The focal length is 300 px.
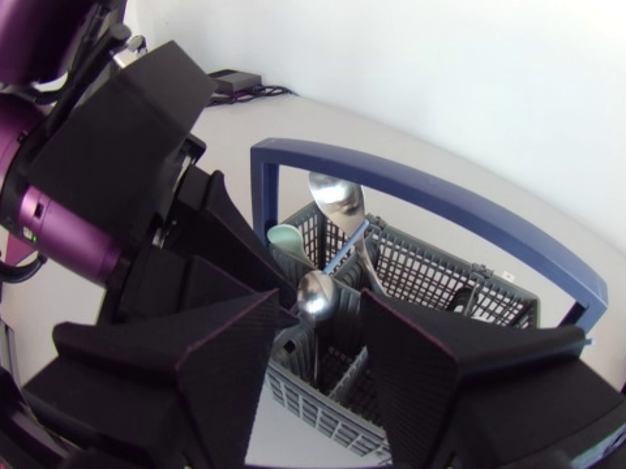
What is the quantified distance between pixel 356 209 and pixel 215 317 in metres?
0.167

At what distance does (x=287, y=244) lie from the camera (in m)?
0.229

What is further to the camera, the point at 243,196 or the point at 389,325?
the point at 243,196

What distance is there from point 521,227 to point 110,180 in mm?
152

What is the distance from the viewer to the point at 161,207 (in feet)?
0.348

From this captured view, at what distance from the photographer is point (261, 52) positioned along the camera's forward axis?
2.878ft

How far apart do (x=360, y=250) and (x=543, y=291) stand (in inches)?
12.04

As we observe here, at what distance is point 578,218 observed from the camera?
1.407 ft

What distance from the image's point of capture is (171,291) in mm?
99

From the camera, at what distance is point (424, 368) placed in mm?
71

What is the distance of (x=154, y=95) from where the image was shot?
0.061 metres

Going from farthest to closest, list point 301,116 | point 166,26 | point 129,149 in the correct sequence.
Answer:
1. point 166,26
2. point 301,116
3. point 129,149

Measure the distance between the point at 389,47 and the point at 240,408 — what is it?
2.343 ft

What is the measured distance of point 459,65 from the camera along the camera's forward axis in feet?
1.574

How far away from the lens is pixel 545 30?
30.6 centimetres

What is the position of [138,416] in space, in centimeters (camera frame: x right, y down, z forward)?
(-3.0, 3.2, 3.8)

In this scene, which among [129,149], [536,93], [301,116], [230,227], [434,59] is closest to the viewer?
[129,149]

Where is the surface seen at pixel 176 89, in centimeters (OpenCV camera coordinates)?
(-3.9, -4.0, 7.0)

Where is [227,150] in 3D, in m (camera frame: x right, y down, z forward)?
(-0.182, -0.176, 0.593)

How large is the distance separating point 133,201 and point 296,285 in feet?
0.507

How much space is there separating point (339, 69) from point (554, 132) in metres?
0.554

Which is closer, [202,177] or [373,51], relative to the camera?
[202,177]

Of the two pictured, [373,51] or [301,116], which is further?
[301,116]
